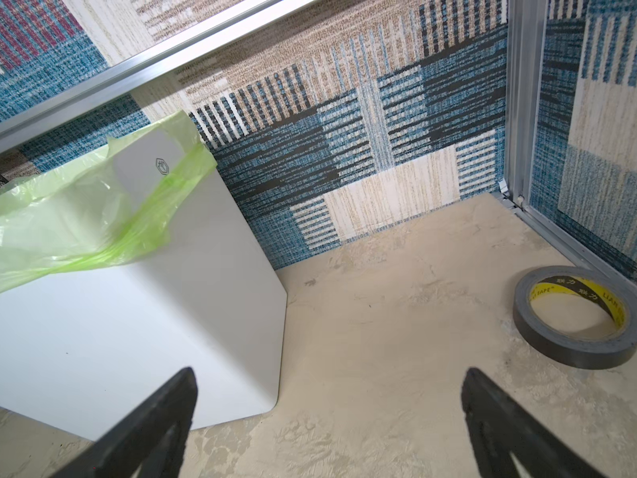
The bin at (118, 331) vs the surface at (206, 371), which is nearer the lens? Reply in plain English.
That's the bin at (118, 331).
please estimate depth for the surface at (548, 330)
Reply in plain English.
270 mm from the camera.
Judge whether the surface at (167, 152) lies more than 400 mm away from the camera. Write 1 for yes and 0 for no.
0
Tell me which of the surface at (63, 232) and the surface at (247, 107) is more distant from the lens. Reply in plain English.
It's the surface at (247, 107).
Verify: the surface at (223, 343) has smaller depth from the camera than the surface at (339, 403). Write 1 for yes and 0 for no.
1
